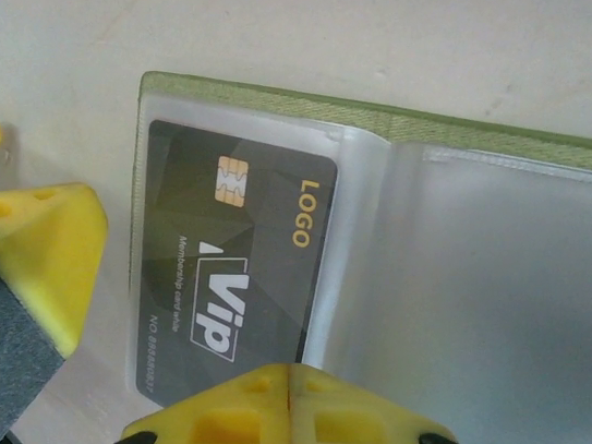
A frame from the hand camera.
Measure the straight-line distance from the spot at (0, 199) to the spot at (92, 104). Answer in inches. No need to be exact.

3 inches

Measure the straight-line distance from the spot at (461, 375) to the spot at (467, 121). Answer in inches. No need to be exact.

2 inches

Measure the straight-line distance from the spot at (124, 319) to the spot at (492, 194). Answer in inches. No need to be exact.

5 inches

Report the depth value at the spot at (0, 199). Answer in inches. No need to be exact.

4 inches

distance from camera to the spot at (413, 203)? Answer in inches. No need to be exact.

4 inches

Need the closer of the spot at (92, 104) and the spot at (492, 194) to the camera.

the spot at (492, 194)

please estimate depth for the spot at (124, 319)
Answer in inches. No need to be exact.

6 inches

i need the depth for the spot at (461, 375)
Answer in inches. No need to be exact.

4 inches

